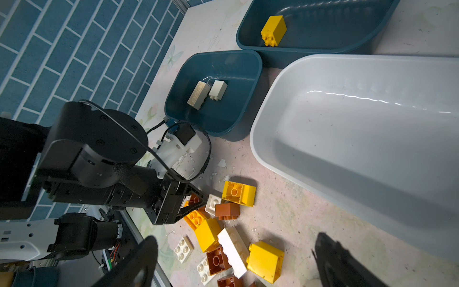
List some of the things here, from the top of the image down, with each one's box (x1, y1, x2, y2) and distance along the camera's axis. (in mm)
dark teal plastic bin: [236, 0, 399, 68], 313 mm
yellow toy brick: [261, 16, 287, 47], 319 mm
dark teal plastic bin: [165, 50, 269, 141], 358 mm
white plastic bin: [250, 55, 459, 261], 214 mm
white toy brick: [209, 80, 227, 100], 385 mm
white toy brick: [187, 81, 211, 110], 404 mm
yellow toy brick: [222, 181, 256, 207], 271 mm
brown toy brick: [215, 202, 240, 220], 266 mm
yellow toy brick: [195, 218, 221, 253], 275 mm
white toy brick: [218, 227, 250, 279], 239 mm
white toy brick: [174, 236, 193, 263], 317 mm
yellow toy brick: [246, 241, 284, 284], 216 mm
brown toy brick: [206, 246, 231, 276], 269 mm
white toy brick: [197, 257, 215, 285], 286 mm

